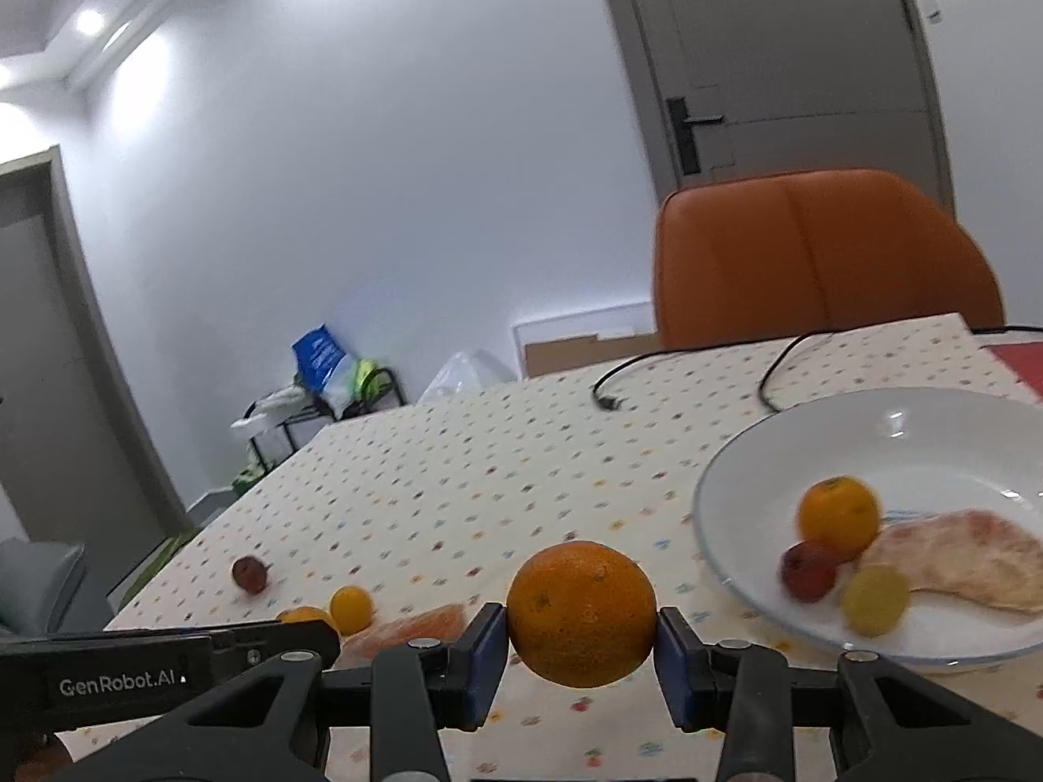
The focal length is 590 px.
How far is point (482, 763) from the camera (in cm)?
20.0
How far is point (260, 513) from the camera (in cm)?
47.0
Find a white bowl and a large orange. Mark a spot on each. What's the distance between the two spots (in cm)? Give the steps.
White bowl: at (928, 449), depth ≈ 28.2 cm
Large orange: at (578, 602), depth ≈ 12.4 cm
Gap in the image plane ≈ 19.3 cm
Depth gap = 28.2 - 12.4 = 15.8 cm
Total distance = √(gap in the image plane² + depth gap²) = √(19.3² + 15.8²) = 24.9 cm
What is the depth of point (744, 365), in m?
0.49
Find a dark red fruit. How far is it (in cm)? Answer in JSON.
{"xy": [810, 569], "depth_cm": 22.1}
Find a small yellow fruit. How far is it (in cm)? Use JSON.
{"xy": [875, 594], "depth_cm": 19.6}
